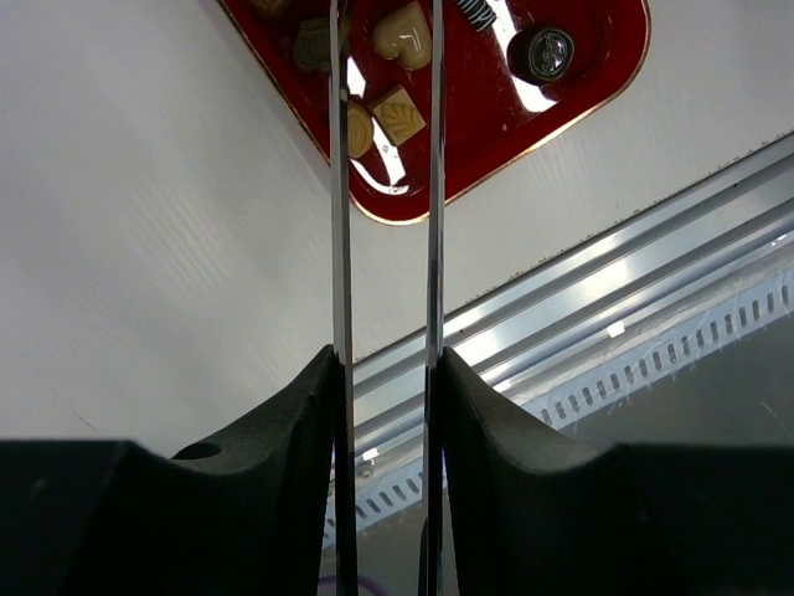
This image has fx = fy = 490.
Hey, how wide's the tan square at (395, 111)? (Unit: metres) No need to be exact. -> The breadth of the tan square at (395, 111) is about 0.02 m.
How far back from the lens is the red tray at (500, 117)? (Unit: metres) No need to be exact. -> From the viewpoint of this photo, the red tray at (500, 117) is 0.25 m away.
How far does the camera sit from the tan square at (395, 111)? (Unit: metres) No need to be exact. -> The camera is separated from the tan square at (395, 111) by 0.23 m.
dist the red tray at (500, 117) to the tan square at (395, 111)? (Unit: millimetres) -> Taking depth into account, the red tray at (500, 117) and the tan square at (395, 111) are 60 mm apart.
